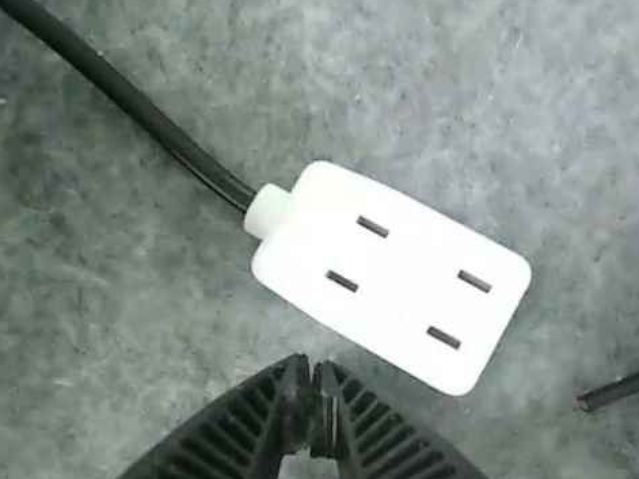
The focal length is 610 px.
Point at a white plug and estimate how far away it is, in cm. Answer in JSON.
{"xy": [385, 270], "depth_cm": 12.9}
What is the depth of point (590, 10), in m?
0.15
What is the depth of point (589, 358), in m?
0.14
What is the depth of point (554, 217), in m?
0.15
